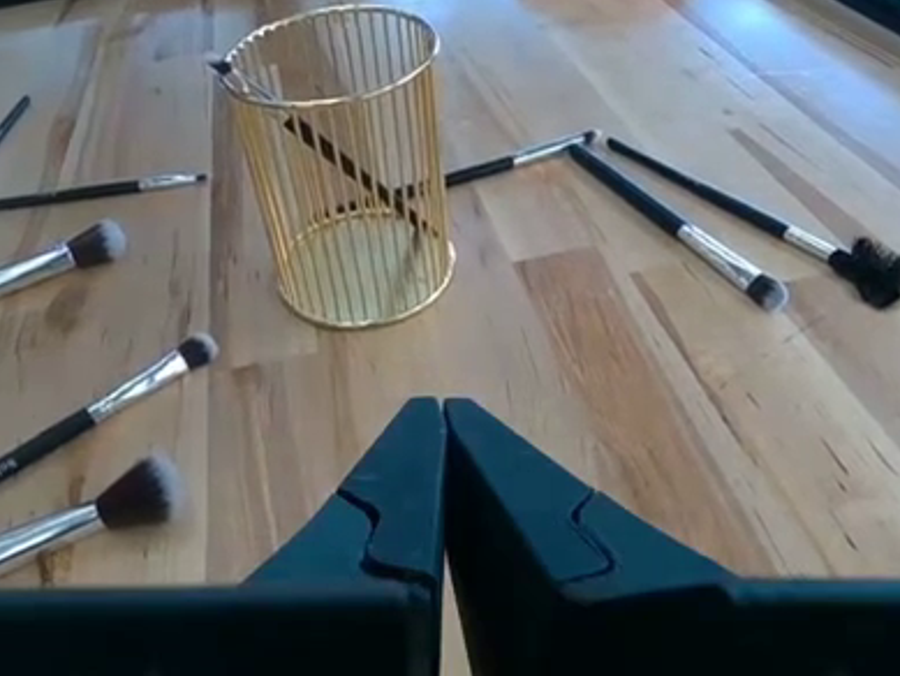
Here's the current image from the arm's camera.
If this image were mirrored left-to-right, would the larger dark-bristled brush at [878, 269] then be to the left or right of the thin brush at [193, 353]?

left

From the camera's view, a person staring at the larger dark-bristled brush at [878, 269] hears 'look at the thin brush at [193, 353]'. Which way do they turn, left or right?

left

